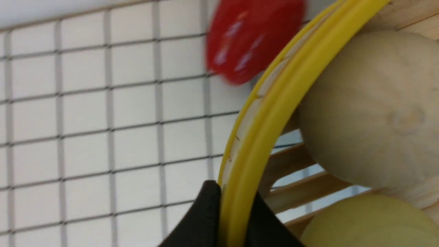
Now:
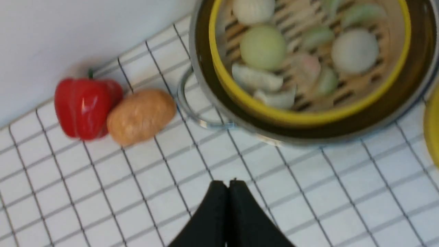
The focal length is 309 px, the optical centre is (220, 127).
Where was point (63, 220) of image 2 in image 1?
[128, 186]
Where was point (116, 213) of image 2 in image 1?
hidden
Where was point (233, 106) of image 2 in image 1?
out of view
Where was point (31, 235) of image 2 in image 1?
[73, 193]
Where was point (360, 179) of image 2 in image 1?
out of view
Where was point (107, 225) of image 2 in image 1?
hidden
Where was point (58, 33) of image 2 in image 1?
out of view
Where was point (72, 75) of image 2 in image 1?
out of view
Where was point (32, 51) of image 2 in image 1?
out of view
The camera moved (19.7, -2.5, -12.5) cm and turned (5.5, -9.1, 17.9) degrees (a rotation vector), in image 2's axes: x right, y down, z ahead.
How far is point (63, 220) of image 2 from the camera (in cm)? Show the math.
Same point in image 1: (128, 186)
Lens distortion: small
With the camera's turn undone = (128, 186) rotated by (-5.5, 9.1, -17.9) degrees = (204, 233)
Disparity in x = 204 - 63 = 141 px
Pixels from centre = 204 - 220 = -16 px
Depth = (focal length × move right - pixels from centre × move ahead) / disparity = (309 × 19.7 - (-16) × (-12.5)) / 141 = (6087.3 - 200) / 141 = 5887.3 / 141 = 41.8 cm
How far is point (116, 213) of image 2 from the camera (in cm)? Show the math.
Same point in image 1: hidden, so can't triangulate
Estimated depth ≈ 40.9 cm
